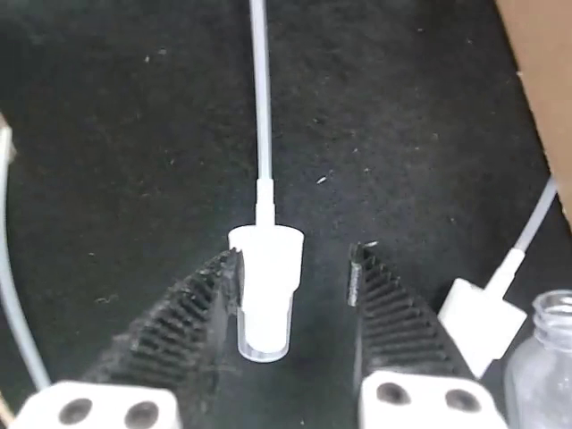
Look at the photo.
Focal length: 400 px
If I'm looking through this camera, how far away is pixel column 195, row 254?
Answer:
155mm
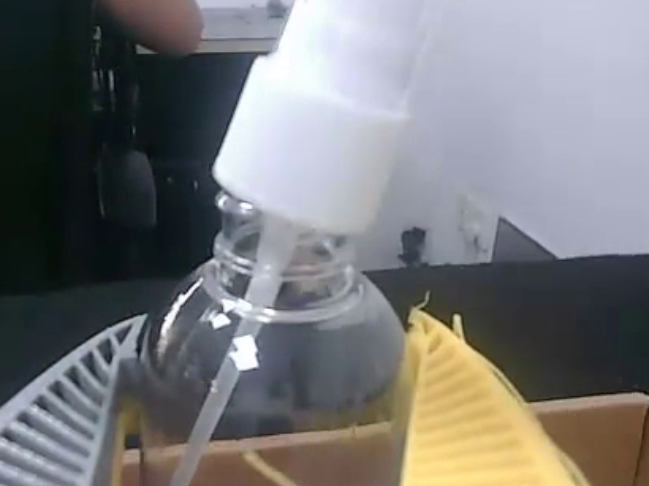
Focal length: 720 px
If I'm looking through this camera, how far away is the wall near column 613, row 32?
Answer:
1019mm
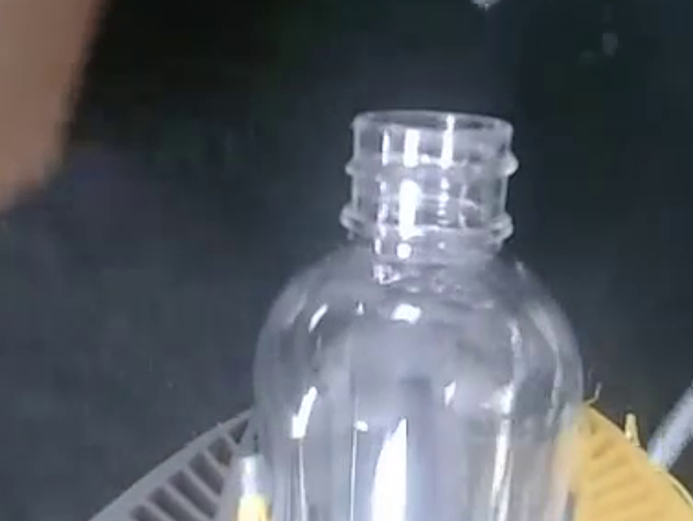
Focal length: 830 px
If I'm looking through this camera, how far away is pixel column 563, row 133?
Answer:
141mm
